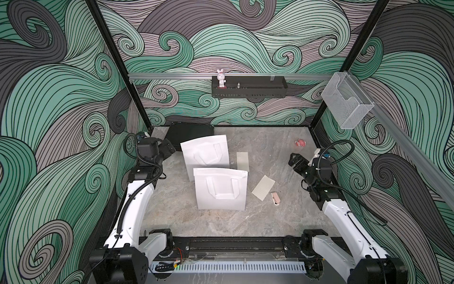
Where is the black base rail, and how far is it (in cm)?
(183, 246), 74.4 cm
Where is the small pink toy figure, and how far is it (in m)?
(299, 142), 1.107 m
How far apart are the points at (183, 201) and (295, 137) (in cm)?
82.0
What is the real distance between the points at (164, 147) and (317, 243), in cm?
67.1
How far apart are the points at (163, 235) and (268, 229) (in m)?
0.469
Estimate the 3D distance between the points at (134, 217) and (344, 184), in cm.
104.5
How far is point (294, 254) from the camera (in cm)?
73.6
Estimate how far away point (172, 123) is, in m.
1.171
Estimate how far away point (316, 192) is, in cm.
59.5
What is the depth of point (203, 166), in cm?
87.2
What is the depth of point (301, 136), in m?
1.181
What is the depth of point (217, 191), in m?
0.778
